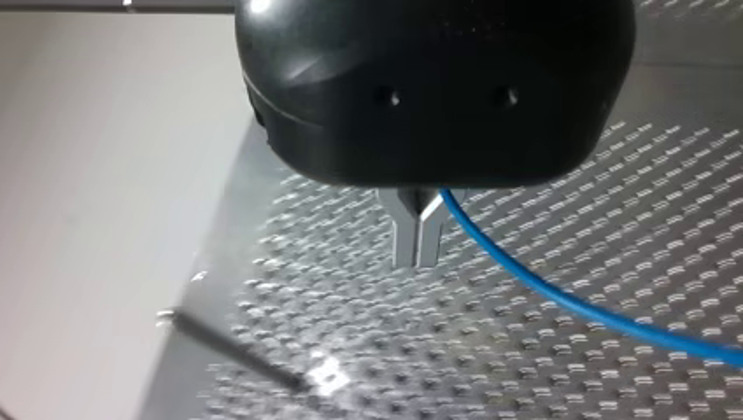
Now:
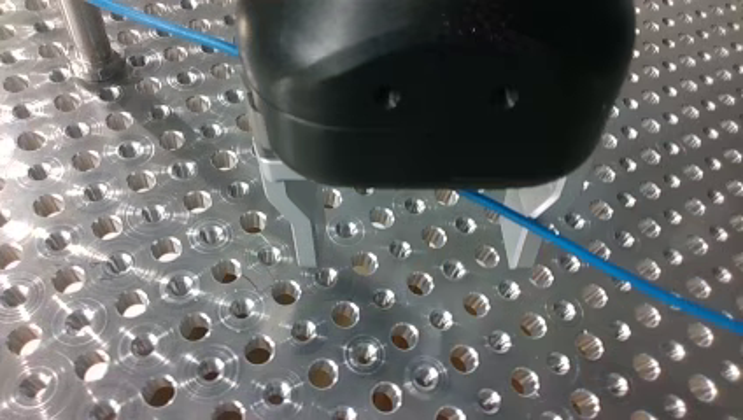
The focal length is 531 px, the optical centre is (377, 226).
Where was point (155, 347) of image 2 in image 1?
out of view
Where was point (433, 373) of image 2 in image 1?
out of view
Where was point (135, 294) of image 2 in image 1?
out of view
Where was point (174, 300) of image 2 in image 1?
out of view
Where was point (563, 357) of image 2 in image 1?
out of view
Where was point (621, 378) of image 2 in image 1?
out of view
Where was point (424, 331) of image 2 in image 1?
out of view
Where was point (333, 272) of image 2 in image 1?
out of view
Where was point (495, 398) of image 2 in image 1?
out of view
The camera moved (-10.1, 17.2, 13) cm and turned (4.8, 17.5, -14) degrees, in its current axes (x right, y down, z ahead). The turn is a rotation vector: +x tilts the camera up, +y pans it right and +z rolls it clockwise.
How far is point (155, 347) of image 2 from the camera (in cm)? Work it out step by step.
Match in image 1: out of view, so can't triangulate
Depth ~ 15.4 cm
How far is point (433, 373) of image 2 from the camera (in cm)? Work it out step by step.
Match in image 1: out of view, so can't triangulate
Depth ~ 16.5 cm
